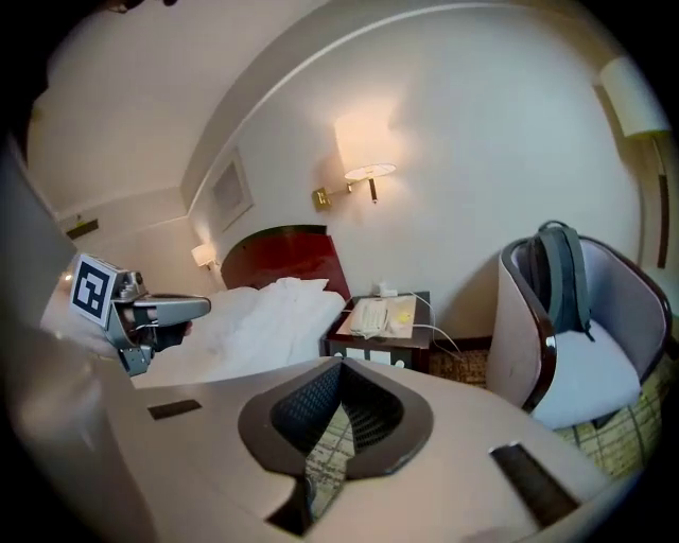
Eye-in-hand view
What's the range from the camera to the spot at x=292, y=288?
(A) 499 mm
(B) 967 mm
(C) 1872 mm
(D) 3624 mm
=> (B) 967 mm
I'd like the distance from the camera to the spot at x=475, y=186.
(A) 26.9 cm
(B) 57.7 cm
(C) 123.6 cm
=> (B) 57.7 cm
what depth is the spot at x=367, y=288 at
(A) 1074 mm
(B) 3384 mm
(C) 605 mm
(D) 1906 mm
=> (A) 1074 mm
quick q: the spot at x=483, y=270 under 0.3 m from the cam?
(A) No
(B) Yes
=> (A) No
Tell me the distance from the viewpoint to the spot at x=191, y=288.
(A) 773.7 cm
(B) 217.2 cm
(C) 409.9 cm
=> (B) 217.2 cm
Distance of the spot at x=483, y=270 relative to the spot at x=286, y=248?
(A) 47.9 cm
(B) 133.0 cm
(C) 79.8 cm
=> (B) 133.0 cm
